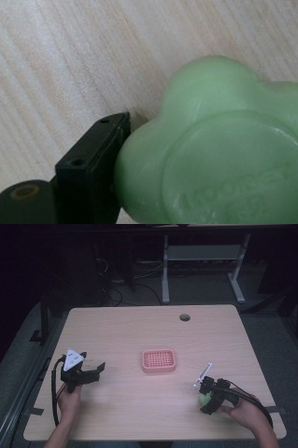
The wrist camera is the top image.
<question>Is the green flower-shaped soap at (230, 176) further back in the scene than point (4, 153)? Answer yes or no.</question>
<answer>no</answer>
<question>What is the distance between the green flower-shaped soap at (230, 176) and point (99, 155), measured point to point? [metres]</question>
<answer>0.032m</answer>
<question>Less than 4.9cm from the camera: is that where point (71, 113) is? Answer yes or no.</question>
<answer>no</answer>
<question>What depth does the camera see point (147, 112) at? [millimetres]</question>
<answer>106mm</answer>
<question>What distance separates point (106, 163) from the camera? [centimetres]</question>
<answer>7.6cm</answer>
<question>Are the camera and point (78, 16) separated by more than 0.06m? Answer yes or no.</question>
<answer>yes</answer>
